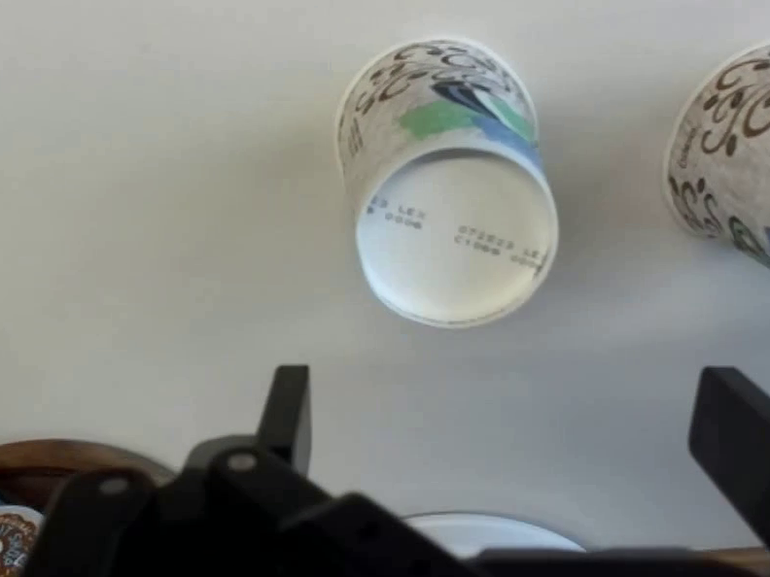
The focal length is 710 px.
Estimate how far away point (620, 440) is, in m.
0.386
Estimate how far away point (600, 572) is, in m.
0.093
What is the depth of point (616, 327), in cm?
35.2
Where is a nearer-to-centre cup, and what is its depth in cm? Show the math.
Position in the image: (455, 239)
Opposite edges: (351, 204), (543, 163)
Span in the image = √((543 - 351)² + (204 - 163)²) = 196 px
Actual span ≈ 5.7 cm
Depth = focal length · actual span / span in the image = 710 · 5.7 / 196 = 20.6 cm
